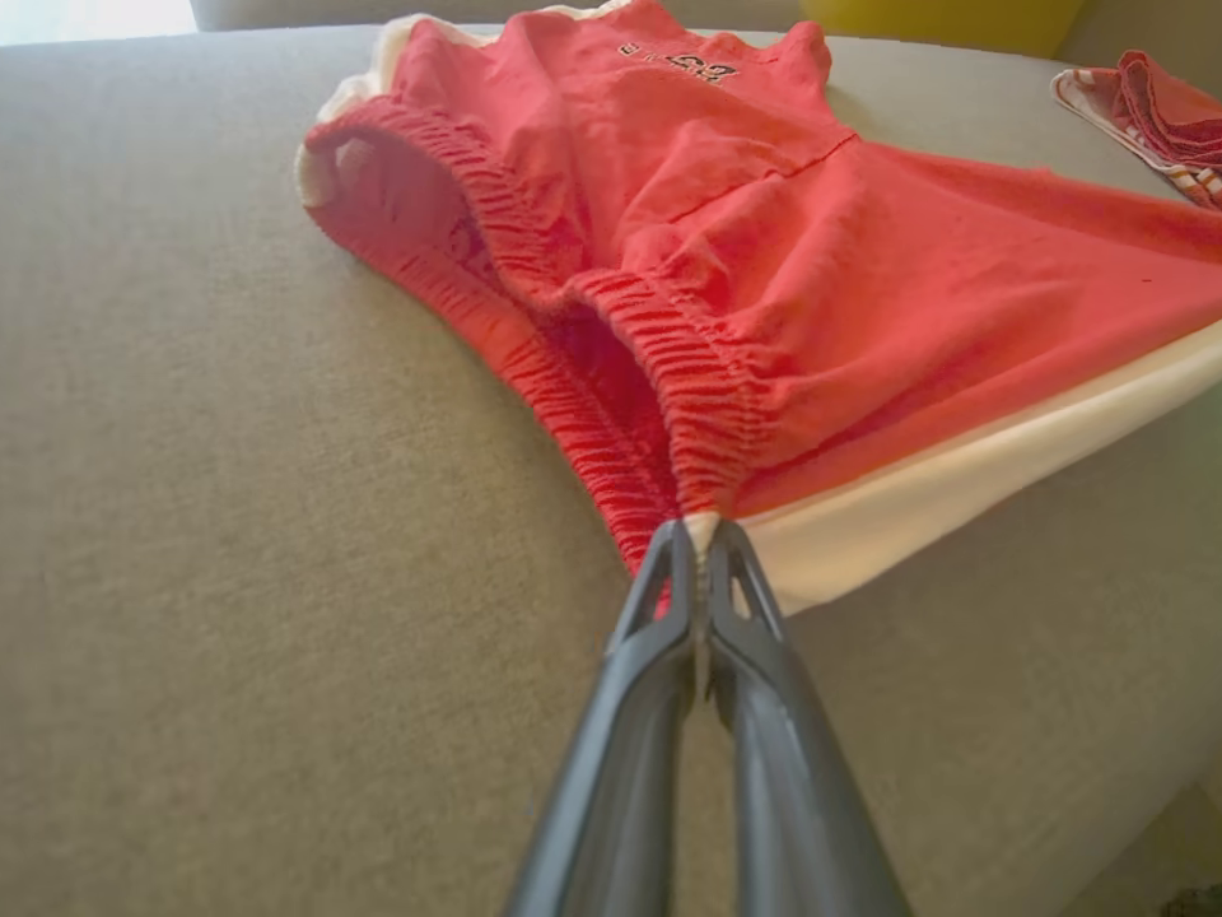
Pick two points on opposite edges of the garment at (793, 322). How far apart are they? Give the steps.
Physical size ≈ 24.1 cm
Endpoints: (308, 135), (1106, 443)
Size in pixels = √((1106 − 308)² + (443 − 135)²) = 855 px
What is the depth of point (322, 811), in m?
0.120
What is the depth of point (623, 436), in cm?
15.4
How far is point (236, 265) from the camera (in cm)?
18.5
